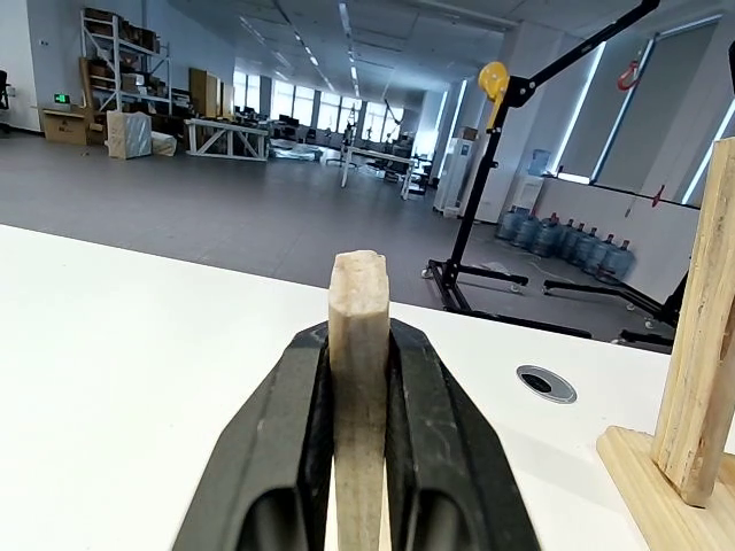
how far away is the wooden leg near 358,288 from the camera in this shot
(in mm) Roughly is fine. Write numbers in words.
Seventy-seven millimetres
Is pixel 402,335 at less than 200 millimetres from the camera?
Yes
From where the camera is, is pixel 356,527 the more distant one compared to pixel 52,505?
No
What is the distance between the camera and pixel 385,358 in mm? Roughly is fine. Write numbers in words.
Seventy-five millimetres
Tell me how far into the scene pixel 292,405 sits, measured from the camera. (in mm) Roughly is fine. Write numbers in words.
Sixty-three millimetres
